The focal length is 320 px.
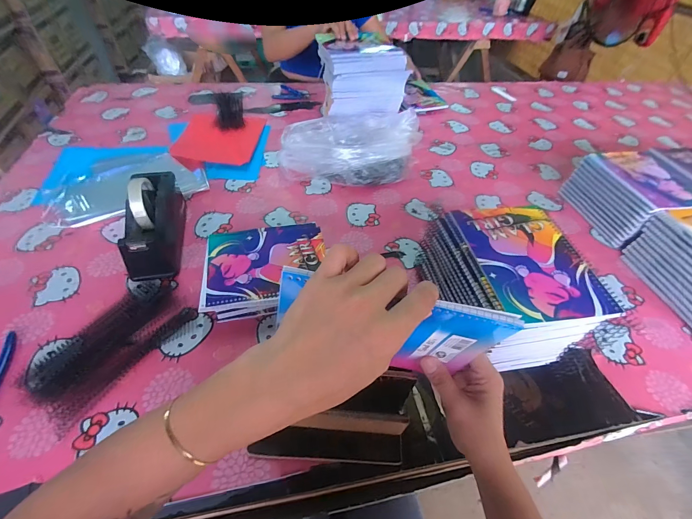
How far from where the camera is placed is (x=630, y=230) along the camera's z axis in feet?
2.205

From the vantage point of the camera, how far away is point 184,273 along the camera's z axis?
587 millimetres

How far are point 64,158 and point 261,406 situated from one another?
95.4 cm

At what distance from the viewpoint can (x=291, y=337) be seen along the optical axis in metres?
0.216

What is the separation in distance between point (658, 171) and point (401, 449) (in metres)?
0.832

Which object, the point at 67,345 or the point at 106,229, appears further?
the point at 106,229

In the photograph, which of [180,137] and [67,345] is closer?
[67,345]

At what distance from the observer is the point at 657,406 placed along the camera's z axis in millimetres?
483

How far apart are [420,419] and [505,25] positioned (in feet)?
8.909

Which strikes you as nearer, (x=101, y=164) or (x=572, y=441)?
(x=572, y=441)

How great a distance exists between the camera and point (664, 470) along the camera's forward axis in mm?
1275

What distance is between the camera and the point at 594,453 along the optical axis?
126.5 centimetres

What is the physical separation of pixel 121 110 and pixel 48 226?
54.5cm

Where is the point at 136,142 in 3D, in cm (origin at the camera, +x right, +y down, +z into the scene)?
(-57.7, -32.3, 88.8)

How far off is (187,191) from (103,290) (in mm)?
282

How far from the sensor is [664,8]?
60.11 inches

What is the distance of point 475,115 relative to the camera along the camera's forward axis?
116.7cm

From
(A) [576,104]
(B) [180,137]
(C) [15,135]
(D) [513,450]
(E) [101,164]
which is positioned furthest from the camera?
(C) [15,135]

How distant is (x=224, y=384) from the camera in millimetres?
210

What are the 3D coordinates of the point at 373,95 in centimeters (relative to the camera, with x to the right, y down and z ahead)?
(7.5, -45.4, 89.3)

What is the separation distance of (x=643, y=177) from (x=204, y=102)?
1218mm

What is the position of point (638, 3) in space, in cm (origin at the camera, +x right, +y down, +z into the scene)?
(133.8, -117.0, 147.1)

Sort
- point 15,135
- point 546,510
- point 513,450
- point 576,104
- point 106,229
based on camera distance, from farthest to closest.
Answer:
point 15,135 > point 576,104 > point 546,510 > point 106,229 > point 513,450
